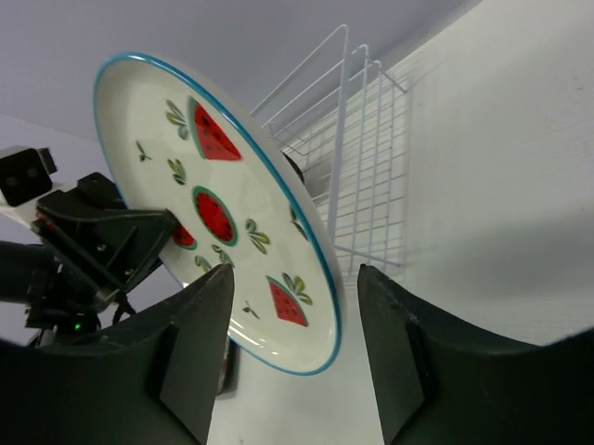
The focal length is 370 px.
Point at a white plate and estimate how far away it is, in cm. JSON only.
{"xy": [232, 189], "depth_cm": 19.4}
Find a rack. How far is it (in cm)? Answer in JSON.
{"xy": [322, 136], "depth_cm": 63.4}
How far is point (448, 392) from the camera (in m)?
0.065
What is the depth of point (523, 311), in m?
0.287
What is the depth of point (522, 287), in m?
0.292
